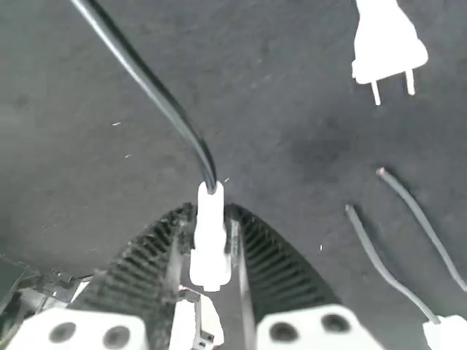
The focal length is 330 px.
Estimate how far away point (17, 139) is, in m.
0.18
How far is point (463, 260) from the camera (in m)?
0.20
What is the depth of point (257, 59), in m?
0.14
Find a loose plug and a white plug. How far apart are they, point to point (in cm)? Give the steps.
Loose plug: pixel (387, 44), depth: about 11.9 cm
White plug: pixel (208, 249), depth: about 12.2 cm
Difference in the image plane: about 9.8 cm
Depth difference = 12.2 - 11.9 = 0.3 cm
Distance = sqrt(difference in the image plane^2 + depth difference^2) = sqrt(9.8^2 + 0.3^2) = 9.8 cm
